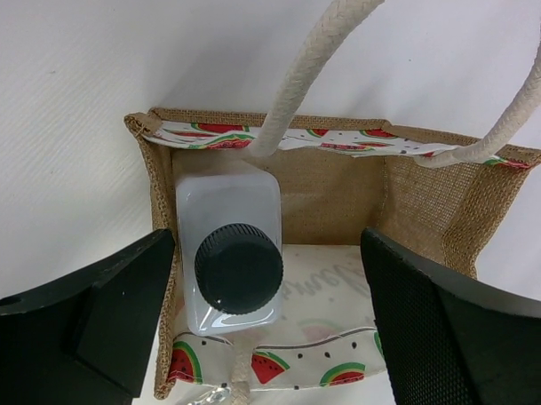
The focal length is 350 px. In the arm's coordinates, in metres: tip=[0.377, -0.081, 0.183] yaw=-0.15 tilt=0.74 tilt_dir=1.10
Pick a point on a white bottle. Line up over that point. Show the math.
White bottle: pixel (228, 201)
Going straight down, the gripper lands at: (263, 237)
Gap right in the image ≈ -0.015 m
Gap up in the image ≈ 0.016 m
Image right, in the arm's axes = (cos(yaw), sin(yaw)) = (cos(-0.15), sin(-0.15)) = (0.989, -0.149)
Image up, in the arm's axes = (-sin(yaw), cos(yaw)) = (0.149, 0.989)
Move = gap right × image right + gap up × image up = -0.015 × (0.989, -0.149) + 0.016 × (0.149, 0.989) = (-0.012, 0.018) m
Target = tip + move = (0.377, -0.081) + (-0.012, 0.018) = (0.365, -0.063) m
Length of the move = √((-0.012)² + 0.018²) = 0.022 m
Lined up before moving (within 0.02 m)? 0.022 ≥ 0.02, so no
